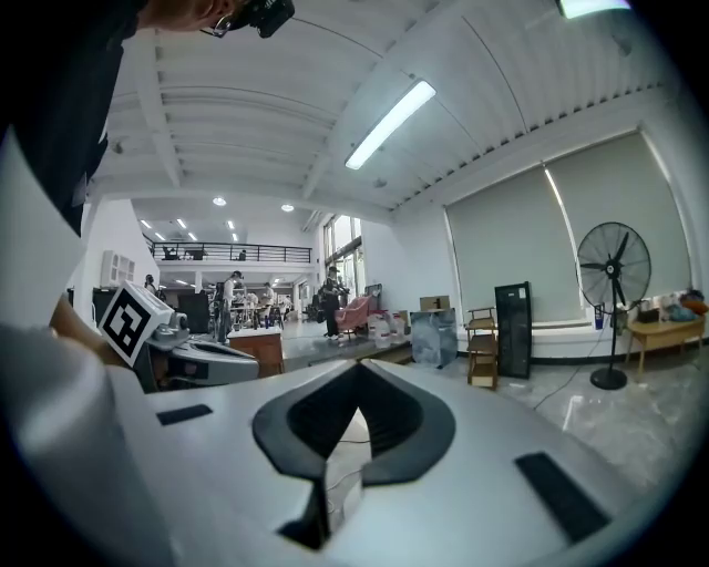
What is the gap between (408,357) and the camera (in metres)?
2.475

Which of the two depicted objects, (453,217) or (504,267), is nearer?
(504,267)

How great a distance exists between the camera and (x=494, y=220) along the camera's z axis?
2.043m

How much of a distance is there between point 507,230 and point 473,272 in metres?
0.830

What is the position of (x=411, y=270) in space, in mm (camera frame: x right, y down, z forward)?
(1031, -196, 3258)

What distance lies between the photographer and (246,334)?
5.446 feet

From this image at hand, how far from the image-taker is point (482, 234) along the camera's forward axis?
2228 mm

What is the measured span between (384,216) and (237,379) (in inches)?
146.23

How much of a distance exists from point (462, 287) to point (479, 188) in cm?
164.6

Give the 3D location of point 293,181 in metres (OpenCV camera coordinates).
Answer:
(-1.044, -1.552, 2.278)

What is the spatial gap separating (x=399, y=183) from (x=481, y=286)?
2166mm

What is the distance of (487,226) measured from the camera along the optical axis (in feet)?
7.011

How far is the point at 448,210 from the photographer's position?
8.893 ft

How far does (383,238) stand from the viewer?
3.933 metres

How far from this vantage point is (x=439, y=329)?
2.132 m

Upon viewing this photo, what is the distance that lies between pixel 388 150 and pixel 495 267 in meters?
2.249

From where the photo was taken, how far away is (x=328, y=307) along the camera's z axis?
3404 millimetres

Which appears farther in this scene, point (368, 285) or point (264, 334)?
point (368, 285)

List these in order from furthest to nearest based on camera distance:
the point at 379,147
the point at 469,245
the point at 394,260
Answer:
1. the point at 394,260
2. the point at 469,245
3. the point at 379,147

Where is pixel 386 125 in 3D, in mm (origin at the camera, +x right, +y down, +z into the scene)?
(236, -1411, 1188)

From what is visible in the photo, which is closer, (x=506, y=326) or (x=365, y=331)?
(x=506, y=326)

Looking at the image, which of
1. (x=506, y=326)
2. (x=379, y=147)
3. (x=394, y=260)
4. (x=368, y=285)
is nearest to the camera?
(x=506, y=326)

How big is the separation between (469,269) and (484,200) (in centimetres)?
114.2
